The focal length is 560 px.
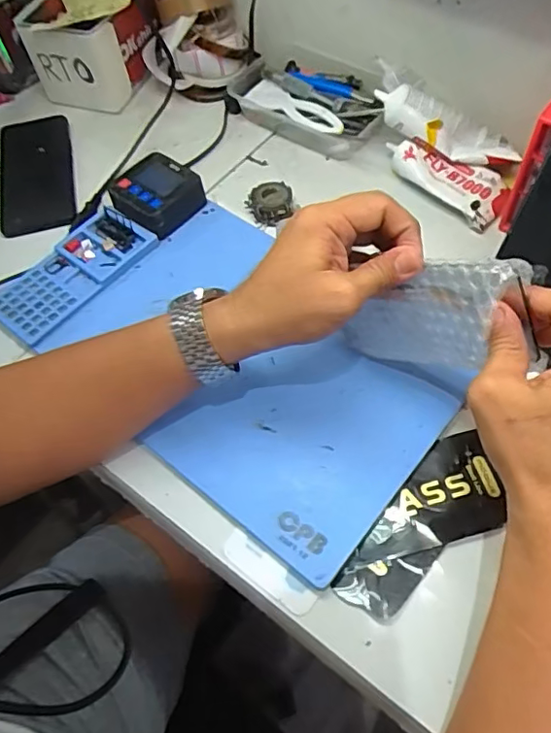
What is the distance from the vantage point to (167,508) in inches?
16.22

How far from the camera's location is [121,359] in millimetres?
379

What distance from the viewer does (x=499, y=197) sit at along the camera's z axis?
51.9 cm

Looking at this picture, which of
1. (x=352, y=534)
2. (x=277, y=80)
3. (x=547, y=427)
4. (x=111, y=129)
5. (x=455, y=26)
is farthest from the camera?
(x=111, y=129)

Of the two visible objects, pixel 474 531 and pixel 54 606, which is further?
pixel 54 606

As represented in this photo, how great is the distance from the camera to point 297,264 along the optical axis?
34.0 centimetres

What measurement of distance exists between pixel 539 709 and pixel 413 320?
229 millimetres

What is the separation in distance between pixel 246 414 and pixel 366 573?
0.14 meters

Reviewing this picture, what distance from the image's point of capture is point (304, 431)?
42.3cm

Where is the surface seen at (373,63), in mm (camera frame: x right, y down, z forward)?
(98, -303, 564)

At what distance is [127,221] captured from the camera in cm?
53.4

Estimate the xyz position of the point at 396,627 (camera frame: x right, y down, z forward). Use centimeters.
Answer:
(7.7, 16.7, 35.8)

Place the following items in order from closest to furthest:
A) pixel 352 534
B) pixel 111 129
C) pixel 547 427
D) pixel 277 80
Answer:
pixel 547 427 < pixel 352 534 < pixel 277 80 < pixel 111 129

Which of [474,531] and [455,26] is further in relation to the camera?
[455,26]

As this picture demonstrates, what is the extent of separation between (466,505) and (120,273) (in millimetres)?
353

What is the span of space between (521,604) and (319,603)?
5.17 inches

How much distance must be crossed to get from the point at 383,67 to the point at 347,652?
1.724 feet

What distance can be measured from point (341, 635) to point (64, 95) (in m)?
0.65

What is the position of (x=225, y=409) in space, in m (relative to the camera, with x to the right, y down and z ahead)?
(-0.038, 0.033, 0.440)

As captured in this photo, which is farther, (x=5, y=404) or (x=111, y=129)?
(x=111, y=129)

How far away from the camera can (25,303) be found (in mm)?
511

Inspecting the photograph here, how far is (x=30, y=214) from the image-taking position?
1.891 ft

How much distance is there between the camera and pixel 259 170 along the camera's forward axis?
23.29 inches
